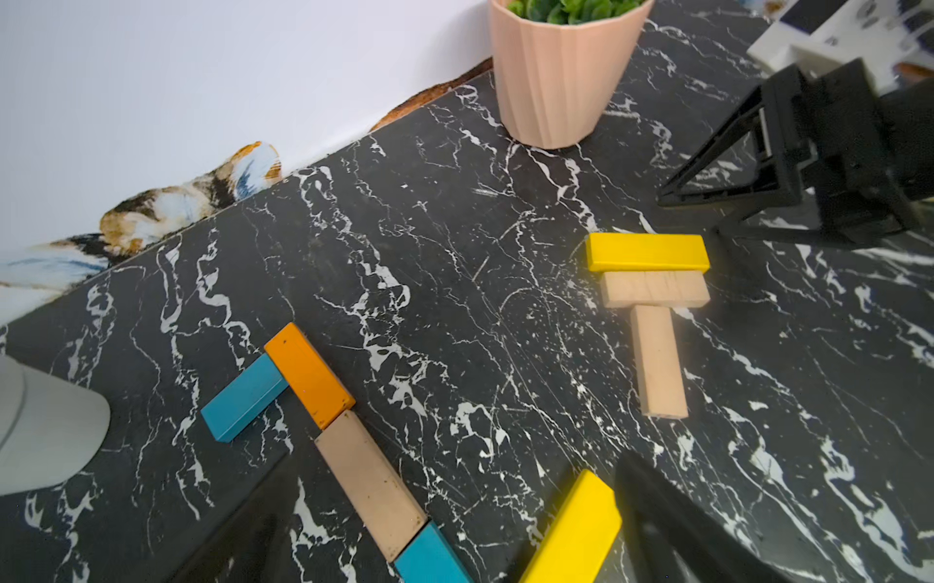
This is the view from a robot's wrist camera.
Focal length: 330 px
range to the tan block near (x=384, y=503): 21.3 centimetres.
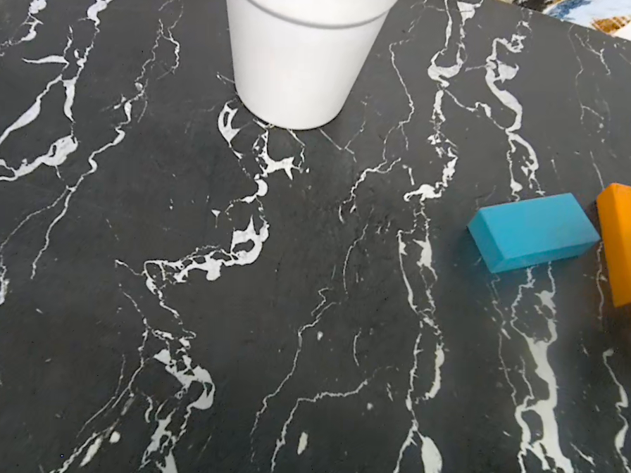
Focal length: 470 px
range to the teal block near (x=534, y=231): 24.2 centimetres.
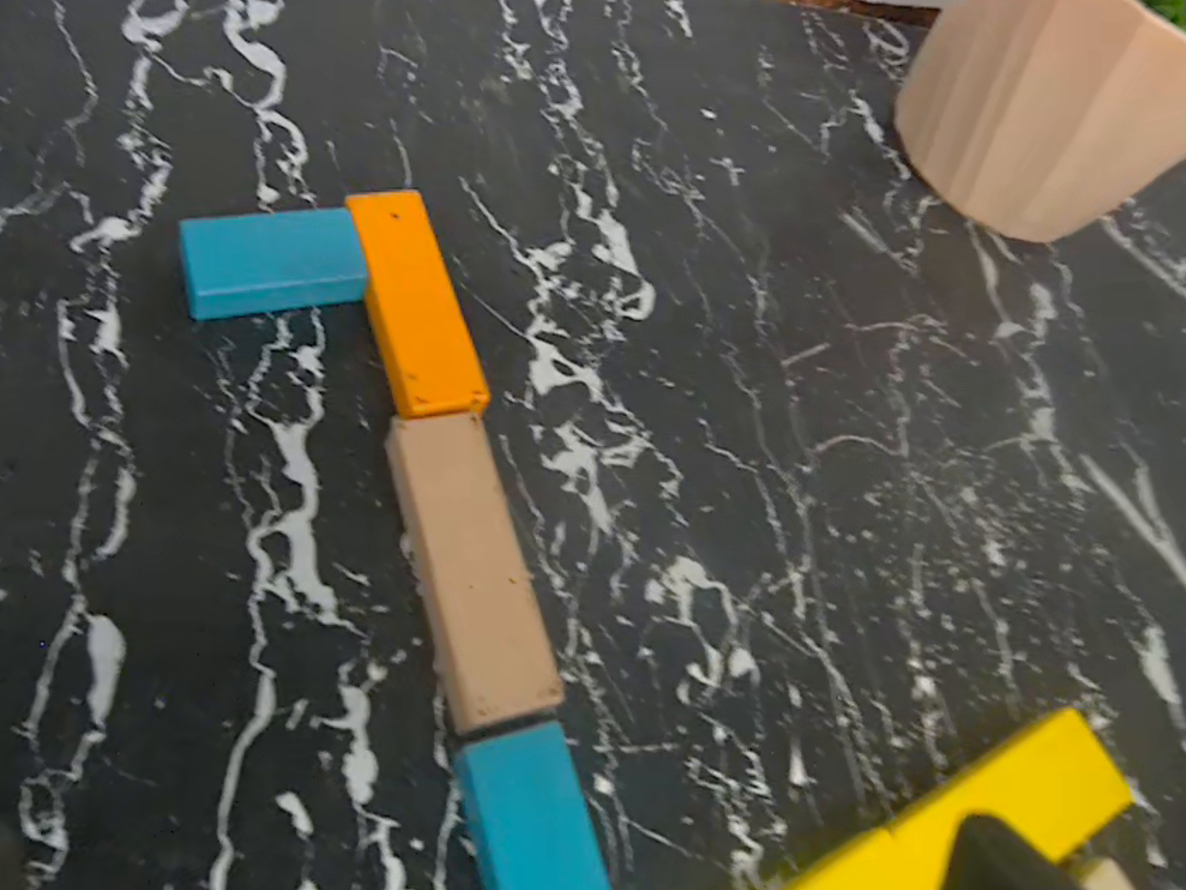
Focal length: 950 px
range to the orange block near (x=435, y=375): 31.7 centimetres.
